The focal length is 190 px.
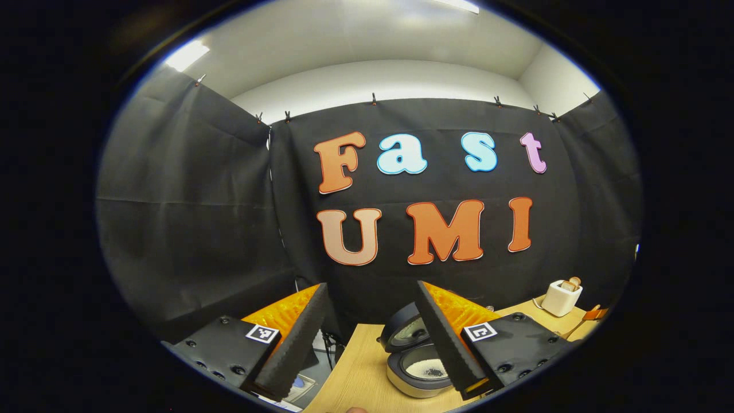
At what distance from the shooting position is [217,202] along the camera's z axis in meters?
0.51

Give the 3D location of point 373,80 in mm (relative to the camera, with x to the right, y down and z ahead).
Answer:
(38, -954, 940)

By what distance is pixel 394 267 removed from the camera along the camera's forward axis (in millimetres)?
759

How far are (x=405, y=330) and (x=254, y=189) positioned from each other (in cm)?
85.1

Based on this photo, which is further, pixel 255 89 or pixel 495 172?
pixel 255 89

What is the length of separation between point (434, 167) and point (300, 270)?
0.87 m

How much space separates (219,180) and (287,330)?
0.72 metres

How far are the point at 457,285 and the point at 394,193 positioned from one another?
564 millimetres

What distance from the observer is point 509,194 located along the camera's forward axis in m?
0.68

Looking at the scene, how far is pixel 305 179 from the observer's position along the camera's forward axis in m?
0.86

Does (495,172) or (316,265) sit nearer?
(495,172)

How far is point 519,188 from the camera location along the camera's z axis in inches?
26.40

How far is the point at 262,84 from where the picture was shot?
110.4 cm

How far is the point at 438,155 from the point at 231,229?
3.088 ft

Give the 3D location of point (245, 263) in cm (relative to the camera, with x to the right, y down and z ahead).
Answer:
(-47.7, 25.3, 57.1)

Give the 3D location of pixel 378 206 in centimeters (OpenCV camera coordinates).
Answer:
(4.9, -0.2, 78.5)

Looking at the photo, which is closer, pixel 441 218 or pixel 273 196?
pixel 441 218

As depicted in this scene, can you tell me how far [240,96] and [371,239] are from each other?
71.04 inches

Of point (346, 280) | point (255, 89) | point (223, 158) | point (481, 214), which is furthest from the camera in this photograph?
point (255, 89)

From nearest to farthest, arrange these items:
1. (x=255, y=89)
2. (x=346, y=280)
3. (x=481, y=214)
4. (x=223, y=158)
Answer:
(x=223, y=158) < (x=481, y=214) < (x=346, y=280) < (x=255, y=89)

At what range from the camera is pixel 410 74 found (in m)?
0.94

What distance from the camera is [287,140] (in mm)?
915

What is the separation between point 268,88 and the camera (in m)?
1.06
